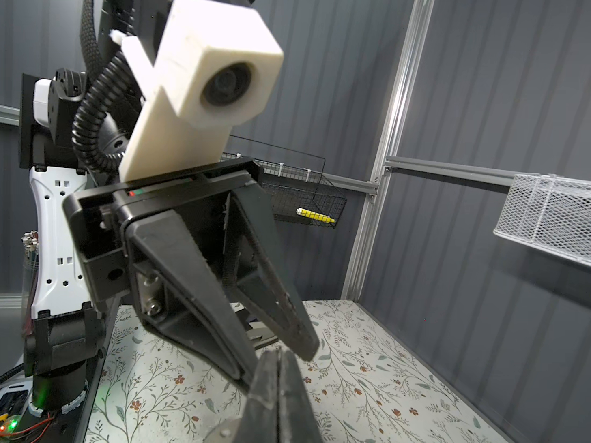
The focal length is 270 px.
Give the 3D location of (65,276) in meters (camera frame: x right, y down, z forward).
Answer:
(-0.318, 0.071, 0.360)

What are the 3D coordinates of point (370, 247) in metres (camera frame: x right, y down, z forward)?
(0.256, 0.083, 0.978)

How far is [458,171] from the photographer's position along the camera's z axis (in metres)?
0.700

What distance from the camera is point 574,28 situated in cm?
53.8

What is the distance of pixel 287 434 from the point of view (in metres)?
0.062

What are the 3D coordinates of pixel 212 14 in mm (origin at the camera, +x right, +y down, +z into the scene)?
(-25, -59, 79)

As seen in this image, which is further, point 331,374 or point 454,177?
point 454,177

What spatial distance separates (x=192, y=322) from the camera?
0.135 meters

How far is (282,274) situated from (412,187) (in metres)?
0.805

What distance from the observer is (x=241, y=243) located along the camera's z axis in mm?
148

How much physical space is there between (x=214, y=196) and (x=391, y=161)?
855 mm

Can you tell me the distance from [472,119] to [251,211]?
29.91 inches

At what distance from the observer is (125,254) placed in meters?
0.119

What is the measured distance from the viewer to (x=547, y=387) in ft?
1.798

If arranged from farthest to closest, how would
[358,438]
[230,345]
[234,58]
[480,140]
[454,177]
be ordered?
[454,177], [480,140], [358,438], [230,345], [234,58]

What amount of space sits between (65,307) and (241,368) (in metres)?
0.386

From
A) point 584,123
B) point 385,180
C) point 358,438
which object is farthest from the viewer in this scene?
point 385,180

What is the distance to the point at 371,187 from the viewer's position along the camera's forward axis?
3.034 ft

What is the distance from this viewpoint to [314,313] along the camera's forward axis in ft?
2.711

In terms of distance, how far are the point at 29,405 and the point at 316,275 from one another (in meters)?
0.732

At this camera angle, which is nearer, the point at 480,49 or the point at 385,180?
the point at 480,49

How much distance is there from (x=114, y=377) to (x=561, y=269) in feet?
2.713

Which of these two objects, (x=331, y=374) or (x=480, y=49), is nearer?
(x=331, y=374)
